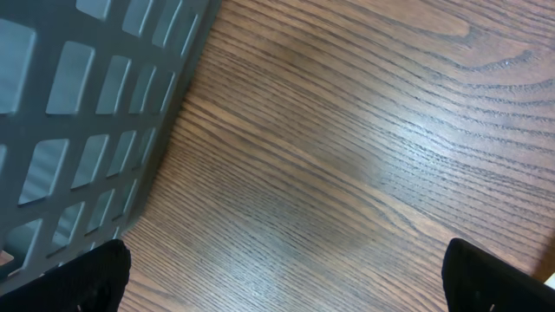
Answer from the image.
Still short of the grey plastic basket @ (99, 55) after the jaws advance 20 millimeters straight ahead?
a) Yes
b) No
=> a
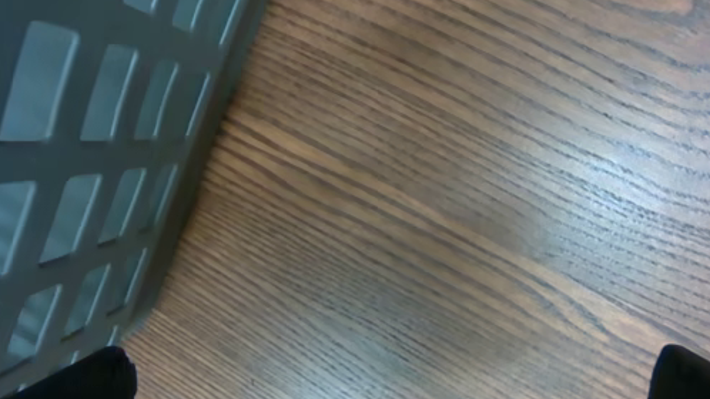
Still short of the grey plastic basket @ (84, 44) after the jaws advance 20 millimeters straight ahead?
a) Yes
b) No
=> a
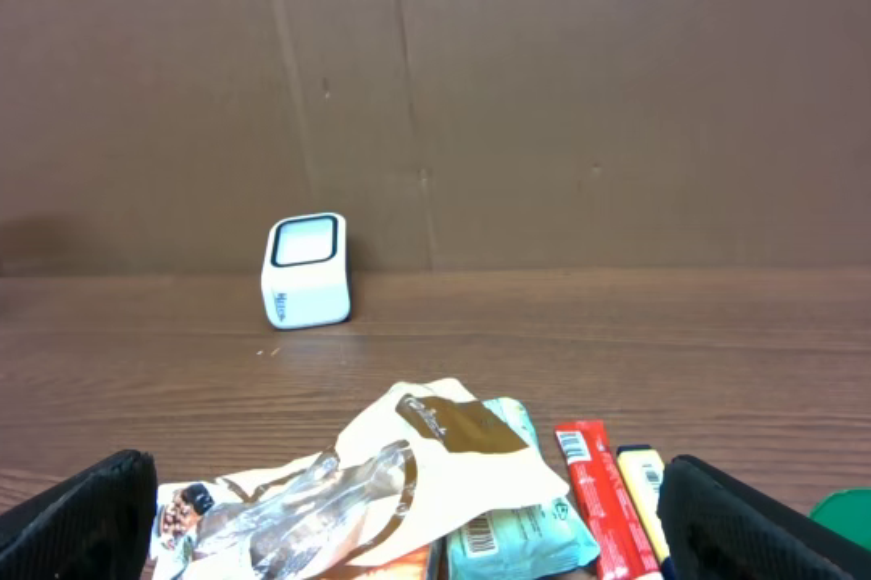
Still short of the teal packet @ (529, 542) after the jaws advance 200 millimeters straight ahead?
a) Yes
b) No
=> b
